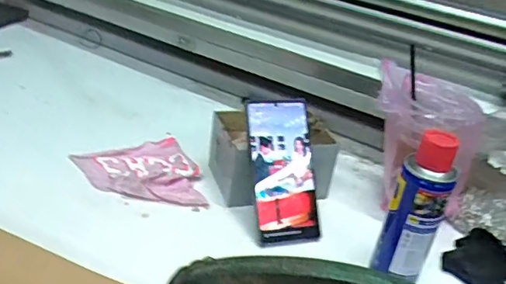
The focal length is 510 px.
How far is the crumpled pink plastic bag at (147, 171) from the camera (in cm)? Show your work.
Edge pixels: (70, 155), (201, 175)
Physical span parallel to the image plane ≈ 16.6 cm
Apparent span = √((201 - 70)² + (175 - 155)²) = 133 px
Depth = focal length · physical span / apparent span = 510 · 16.6 / 133 = 63.7 cm
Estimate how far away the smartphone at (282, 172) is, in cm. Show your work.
Edge pixels: (275, 100), (290, 242)
Physical span parallel to the image plane ≈ 16.3 cm
Apparent span = √((290 - 275)² + (242 - 100)²) = 143 px
Depth = focal length · physical span / apparent span = 510 · 16.3 / 143 = 58.1 cm
